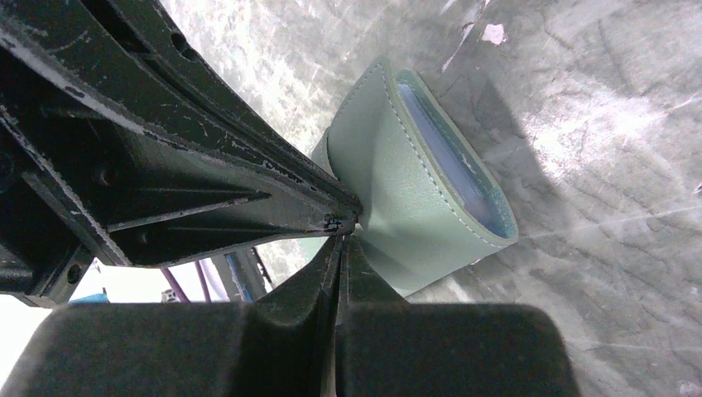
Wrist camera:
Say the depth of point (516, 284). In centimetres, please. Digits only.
12.3
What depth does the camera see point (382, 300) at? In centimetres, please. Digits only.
8.0
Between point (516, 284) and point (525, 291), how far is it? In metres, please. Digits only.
0.003
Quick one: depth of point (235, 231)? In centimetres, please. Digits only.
13.3
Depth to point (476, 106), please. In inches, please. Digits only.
4.8
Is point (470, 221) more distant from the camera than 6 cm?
yes
